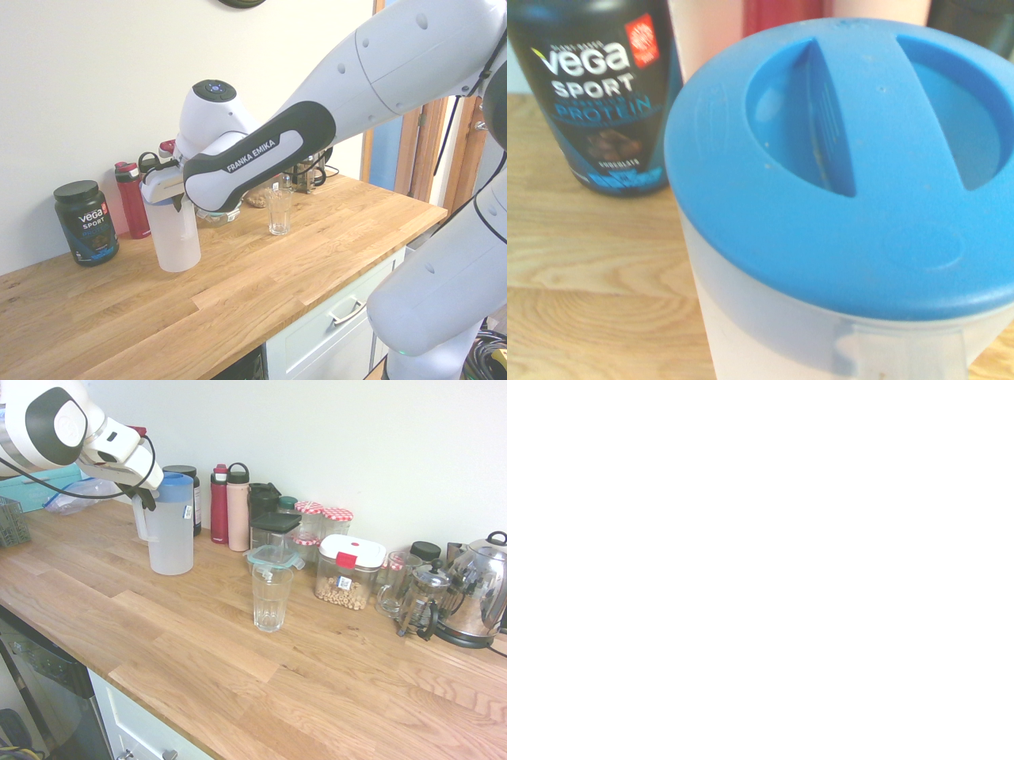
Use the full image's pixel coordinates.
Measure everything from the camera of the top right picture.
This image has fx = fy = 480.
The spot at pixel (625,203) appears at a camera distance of 461 mm.
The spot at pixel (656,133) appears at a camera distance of 410 mm.
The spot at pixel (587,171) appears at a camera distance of 430 mm.
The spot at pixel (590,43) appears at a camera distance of 330 mm.
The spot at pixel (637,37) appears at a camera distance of 347 mm.
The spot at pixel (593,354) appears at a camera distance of 368 mm.
